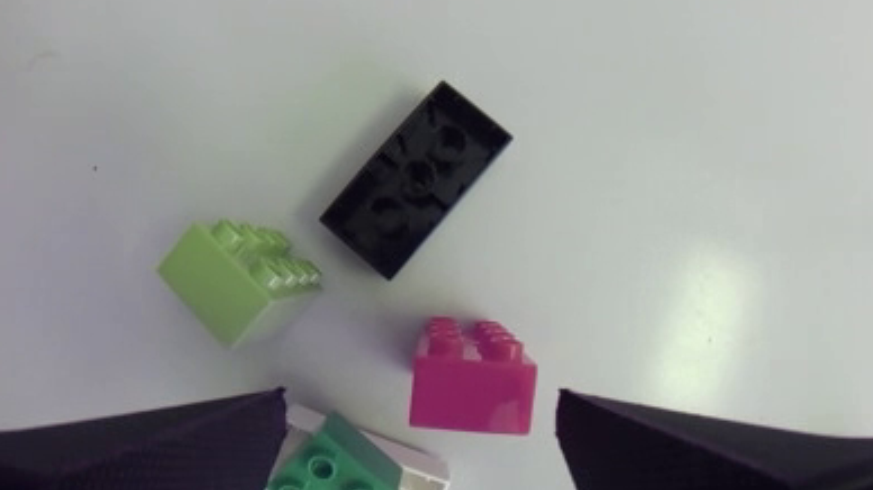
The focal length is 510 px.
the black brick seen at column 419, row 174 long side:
2.5 inches
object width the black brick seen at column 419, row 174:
1.2 inches
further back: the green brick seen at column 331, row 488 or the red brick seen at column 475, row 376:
the green brick
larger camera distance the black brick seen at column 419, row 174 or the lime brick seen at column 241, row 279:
the black brick
